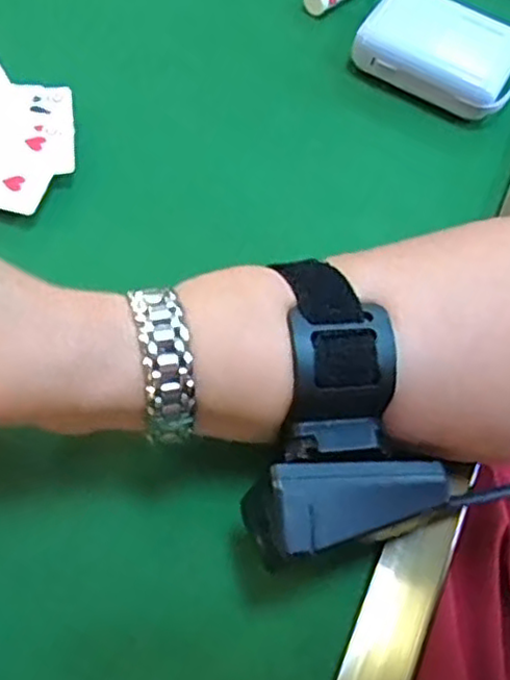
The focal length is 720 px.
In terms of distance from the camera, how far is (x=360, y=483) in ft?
0.810

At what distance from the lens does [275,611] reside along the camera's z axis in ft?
0.903

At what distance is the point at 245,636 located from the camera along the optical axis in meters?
0.272

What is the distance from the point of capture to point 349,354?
9.51 inches

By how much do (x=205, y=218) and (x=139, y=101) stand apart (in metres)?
0.075

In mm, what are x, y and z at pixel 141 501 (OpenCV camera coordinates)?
(-45, 64, 287)

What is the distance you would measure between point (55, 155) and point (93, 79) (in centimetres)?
5.9

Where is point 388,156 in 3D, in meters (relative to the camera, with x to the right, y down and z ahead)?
(0.071, -0.098, 0.386)

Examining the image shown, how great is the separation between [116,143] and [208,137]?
47 mm

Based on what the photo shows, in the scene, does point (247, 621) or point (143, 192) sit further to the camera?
point (143, 192)

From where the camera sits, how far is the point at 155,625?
0.271 m

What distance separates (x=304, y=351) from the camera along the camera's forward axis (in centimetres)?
24.3

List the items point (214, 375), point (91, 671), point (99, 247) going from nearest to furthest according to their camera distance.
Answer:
point (214, 375)
point (91, 671)
point (99, 247)

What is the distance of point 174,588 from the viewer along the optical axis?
0.907ft

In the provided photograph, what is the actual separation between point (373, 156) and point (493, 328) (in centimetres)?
16.2

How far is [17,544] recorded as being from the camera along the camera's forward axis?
0.907 feet

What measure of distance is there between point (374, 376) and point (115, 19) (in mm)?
281

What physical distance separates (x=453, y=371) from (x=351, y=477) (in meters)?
0.051

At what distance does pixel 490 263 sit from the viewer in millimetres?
266

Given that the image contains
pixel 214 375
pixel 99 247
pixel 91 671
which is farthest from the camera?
pixel 99 247

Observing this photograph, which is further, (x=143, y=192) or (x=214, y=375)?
(x=143, y=192)

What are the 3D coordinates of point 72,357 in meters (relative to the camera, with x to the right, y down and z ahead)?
(-0.056, 0.005, 0.220)

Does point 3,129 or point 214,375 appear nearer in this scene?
point 214,375
